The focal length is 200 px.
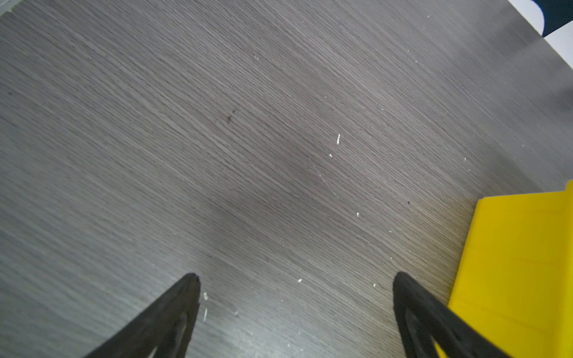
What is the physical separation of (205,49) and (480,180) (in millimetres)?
310

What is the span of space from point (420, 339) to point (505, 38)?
42.3cm

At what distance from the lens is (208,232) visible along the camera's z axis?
14.4 centimetres

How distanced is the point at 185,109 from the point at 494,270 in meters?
0.282

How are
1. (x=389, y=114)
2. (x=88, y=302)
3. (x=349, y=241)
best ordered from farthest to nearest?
1. (x=389, y=114)
2. (x=349, y=241)
3. (x=88, y=302)

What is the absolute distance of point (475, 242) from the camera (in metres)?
0.196

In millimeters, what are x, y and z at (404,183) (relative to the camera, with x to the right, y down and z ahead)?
(115, 7, 197)

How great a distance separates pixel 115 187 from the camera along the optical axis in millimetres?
133

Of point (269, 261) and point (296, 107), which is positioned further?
point (296, 107)

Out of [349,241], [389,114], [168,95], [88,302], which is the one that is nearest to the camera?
[88,302]

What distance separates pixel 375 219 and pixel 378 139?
7.2 centimetres

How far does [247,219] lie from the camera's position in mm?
152

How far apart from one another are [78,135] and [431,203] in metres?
0.297

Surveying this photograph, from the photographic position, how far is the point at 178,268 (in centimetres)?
13.5

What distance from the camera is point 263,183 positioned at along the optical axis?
16.0 cm

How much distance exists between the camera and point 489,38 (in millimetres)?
280

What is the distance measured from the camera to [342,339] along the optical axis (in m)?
0.158

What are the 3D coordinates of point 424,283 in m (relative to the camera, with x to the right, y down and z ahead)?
(0.128, 0.094, 0.187)

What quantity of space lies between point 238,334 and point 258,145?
129mm

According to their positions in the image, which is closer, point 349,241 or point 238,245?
point 238,245

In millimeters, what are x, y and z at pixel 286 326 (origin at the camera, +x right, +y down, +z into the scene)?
(-1, 105, 148)

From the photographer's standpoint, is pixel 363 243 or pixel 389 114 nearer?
pixel 363 243

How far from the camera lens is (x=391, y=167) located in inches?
7.71
